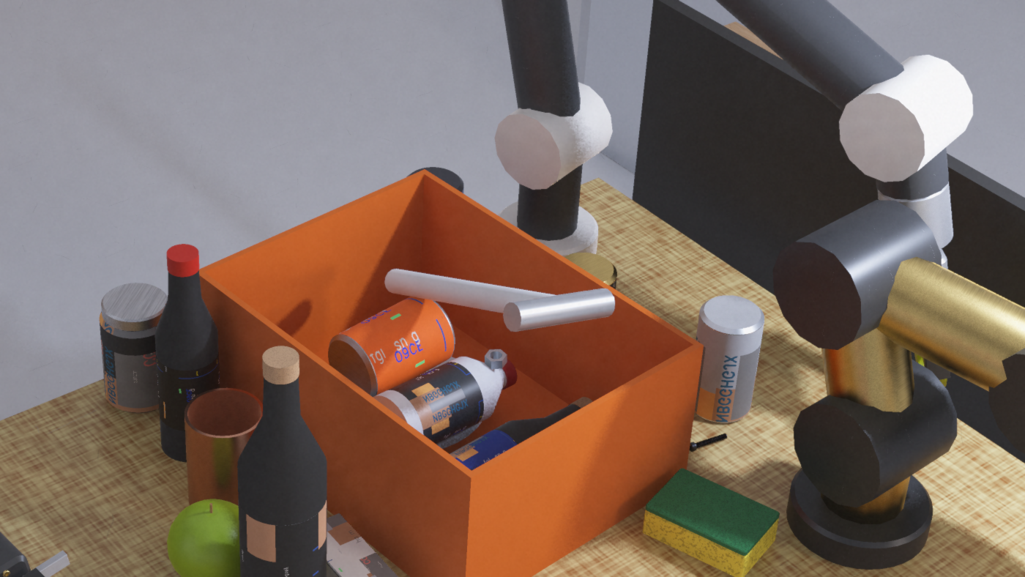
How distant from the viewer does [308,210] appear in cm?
355.1

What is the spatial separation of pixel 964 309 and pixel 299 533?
618 millimetres

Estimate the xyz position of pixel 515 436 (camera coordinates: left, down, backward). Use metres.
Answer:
(-0.003, 0.143, -1.981)

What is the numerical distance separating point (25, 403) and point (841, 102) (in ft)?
5.202

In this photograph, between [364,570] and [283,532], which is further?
[364,570]

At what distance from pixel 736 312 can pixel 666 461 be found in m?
0.181

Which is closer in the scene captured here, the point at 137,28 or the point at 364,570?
the point at 364,570

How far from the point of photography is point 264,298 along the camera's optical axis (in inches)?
81.52

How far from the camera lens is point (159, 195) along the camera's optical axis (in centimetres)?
356.5

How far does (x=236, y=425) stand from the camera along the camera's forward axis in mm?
1970

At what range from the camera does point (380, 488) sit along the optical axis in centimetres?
188.2

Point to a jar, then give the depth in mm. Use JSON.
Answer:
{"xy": [131, 345], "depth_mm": 2018}

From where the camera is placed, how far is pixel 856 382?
1.872 meters

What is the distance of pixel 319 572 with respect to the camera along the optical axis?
5.864ft

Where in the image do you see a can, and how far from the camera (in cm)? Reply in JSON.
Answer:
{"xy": [393, 345], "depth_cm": 199.0}

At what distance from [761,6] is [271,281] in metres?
0.561

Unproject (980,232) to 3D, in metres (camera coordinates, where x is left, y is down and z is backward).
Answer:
(-0.489, -0.058, -2.129)

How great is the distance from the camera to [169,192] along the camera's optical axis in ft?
11.725
